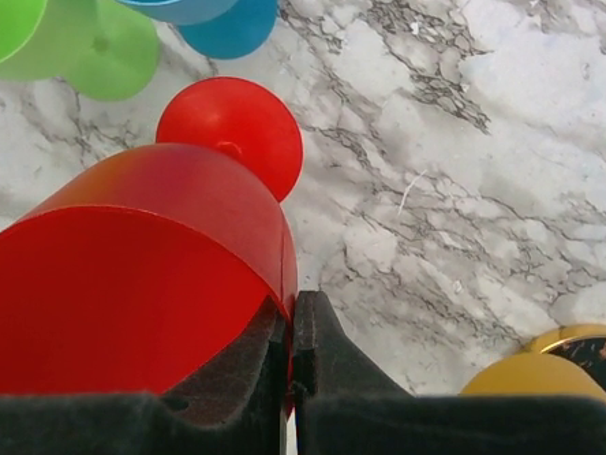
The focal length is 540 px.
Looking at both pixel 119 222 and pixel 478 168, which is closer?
pixel 119 222

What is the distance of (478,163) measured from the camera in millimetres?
392

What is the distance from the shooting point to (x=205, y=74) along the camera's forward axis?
388 millimetres

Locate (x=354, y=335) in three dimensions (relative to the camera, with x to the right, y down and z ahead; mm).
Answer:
(40, 83, 412)

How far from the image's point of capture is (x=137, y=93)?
0.39 metres

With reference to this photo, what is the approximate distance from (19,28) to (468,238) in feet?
1.06

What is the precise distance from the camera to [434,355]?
413 millimetres

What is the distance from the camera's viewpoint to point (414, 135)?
1.282ft

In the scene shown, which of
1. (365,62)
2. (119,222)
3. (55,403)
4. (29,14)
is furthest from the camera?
(365,62)

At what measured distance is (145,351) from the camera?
17.4cm

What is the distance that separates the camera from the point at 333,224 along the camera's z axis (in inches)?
15.80

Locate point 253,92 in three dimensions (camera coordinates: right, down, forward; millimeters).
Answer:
(-24, -65, 260)

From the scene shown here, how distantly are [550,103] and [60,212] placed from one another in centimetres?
36.6

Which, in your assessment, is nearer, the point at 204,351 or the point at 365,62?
the point at 204,351

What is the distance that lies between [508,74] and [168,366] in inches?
12.72

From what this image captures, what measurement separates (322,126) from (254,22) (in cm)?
8.5

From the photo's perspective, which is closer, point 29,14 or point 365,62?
point 29,14

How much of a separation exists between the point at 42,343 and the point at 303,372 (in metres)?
0.10

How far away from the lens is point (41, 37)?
9.17 inches

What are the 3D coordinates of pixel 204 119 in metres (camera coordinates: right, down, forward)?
(-0.048, -0.052, 0.264)

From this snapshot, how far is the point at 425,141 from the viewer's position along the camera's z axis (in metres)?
0.39

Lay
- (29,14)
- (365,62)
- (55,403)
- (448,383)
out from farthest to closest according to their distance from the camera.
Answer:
(448,383) > (365,62) > (29,14) > (55,403)

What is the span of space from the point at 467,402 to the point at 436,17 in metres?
0.39
